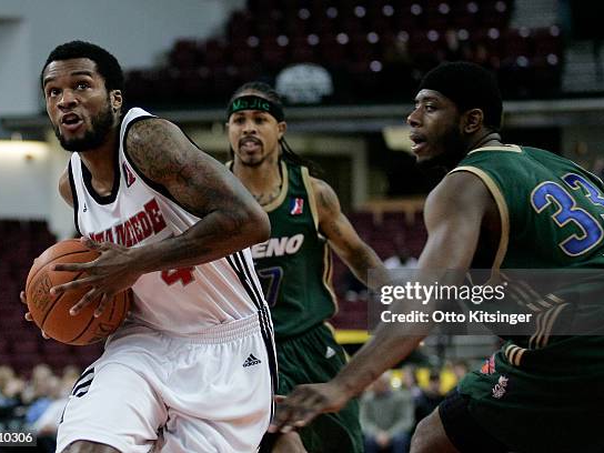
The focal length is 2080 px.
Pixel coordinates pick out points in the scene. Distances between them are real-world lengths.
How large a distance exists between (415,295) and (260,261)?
4212mm

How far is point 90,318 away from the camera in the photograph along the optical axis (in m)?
7.19

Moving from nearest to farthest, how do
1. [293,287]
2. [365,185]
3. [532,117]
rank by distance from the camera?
[293,287], [532,117], [365,185]

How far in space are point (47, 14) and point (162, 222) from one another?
33195mm

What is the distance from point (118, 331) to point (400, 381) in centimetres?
1424

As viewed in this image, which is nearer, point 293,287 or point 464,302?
point 464,302

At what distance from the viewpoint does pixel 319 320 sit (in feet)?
34.3

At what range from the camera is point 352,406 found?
34.2 feet

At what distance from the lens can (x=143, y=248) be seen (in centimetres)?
674

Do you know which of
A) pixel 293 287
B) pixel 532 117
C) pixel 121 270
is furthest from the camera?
pixel 532 117

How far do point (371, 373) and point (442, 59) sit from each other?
28579 millimetres

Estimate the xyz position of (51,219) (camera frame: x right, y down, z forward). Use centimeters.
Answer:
(-480, -14, 3982)

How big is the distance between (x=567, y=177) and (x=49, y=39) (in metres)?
33.6

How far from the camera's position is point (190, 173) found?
699cm

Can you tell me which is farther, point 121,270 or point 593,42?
point 593,42

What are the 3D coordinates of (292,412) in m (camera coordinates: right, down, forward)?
(-0.03, 0.51, 5.74)

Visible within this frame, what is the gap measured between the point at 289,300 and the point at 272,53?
1140 inches

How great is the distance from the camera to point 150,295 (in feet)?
24.5

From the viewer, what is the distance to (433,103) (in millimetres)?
7136

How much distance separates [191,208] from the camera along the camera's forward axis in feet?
23.3

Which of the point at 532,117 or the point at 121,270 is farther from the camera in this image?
the point at 532,117

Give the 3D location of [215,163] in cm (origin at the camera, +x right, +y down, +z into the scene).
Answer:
(-29, -21, 707)

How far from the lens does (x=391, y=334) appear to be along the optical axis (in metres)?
5.99
